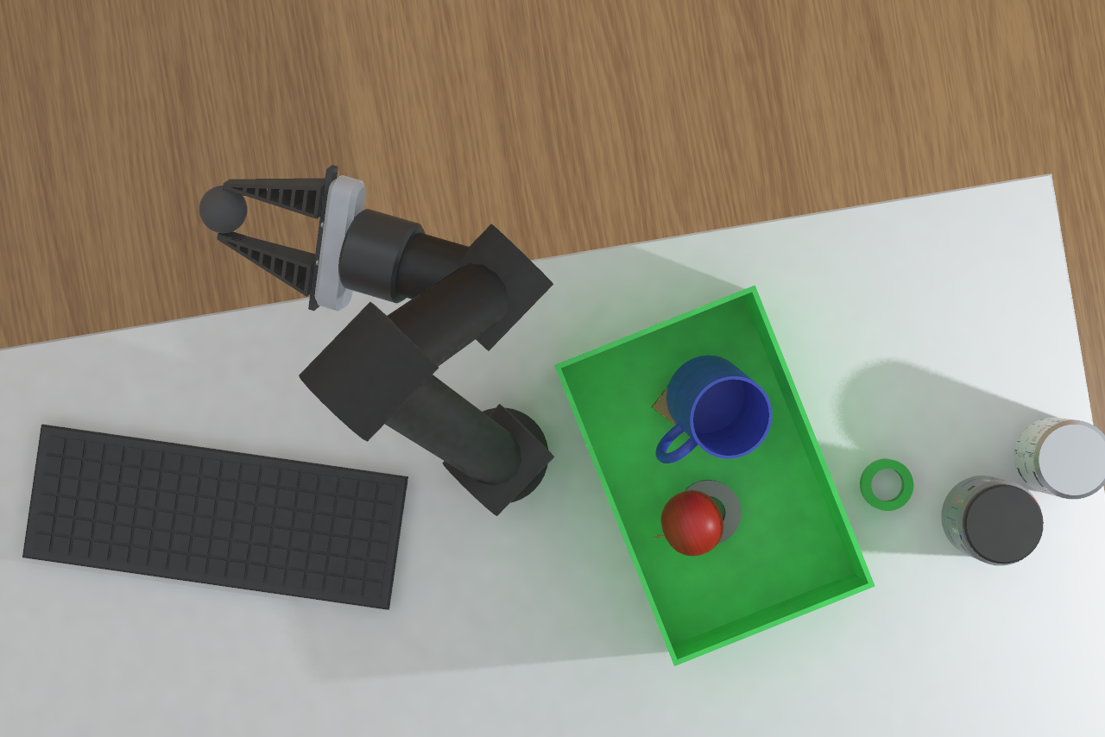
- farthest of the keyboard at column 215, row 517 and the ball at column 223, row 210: keyboard
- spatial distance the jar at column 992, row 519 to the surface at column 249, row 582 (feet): 2
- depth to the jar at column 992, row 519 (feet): 8
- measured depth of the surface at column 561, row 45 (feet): 11
